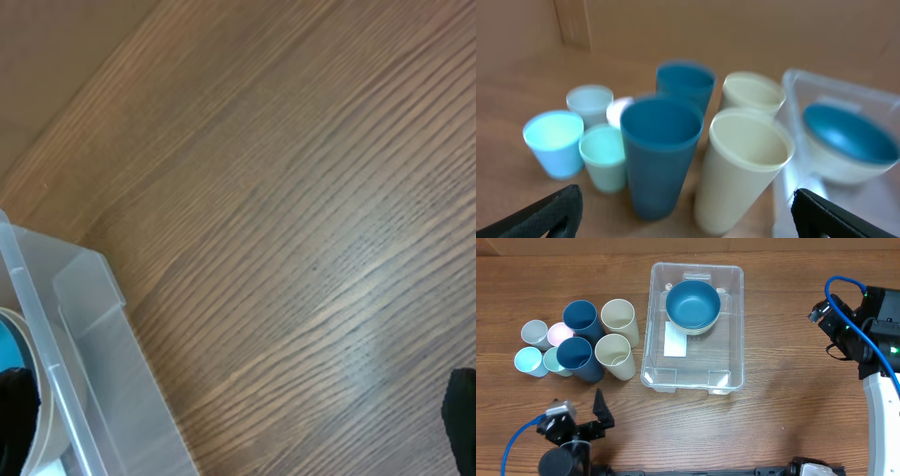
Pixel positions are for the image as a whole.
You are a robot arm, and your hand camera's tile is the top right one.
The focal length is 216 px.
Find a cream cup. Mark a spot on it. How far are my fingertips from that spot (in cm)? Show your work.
Where the fingertips would meet: at (686, 195), depth ≈ 9.5 cm
Cream cup: at (745, 168), depth ≈ 20.7 cm
Ahead = object depth - fingertip depth = 20.7 - 9.5 = 11.2 cm
Right of the fingertips ≈ 5.5 cm
Down from the fingertips ≈ 1.3 cm
Total distance = √(ahead² + right² + down²) = √(11.2² + 5.5² + 1.3²) = 12.5 cm
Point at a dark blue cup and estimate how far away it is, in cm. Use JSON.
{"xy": [660, 152], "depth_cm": 20.8}
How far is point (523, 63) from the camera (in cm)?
58.4
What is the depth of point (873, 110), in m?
0.466
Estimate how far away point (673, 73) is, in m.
0.355
